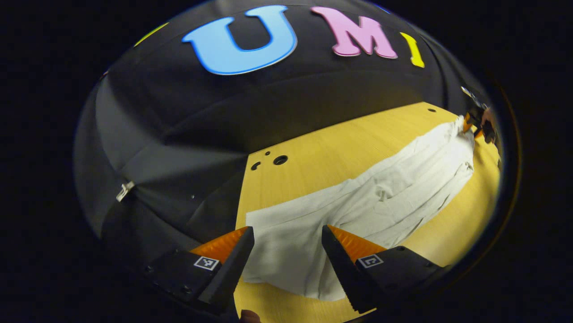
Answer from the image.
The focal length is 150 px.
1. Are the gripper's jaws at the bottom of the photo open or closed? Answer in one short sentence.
The gripper's jaws are open.
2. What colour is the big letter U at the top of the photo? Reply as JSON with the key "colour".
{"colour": "blue"}
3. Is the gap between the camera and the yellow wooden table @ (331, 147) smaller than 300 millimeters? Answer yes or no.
No
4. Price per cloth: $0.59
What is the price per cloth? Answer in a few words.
$0.59 per cloth
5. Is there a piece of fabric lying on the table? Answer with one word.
Yes
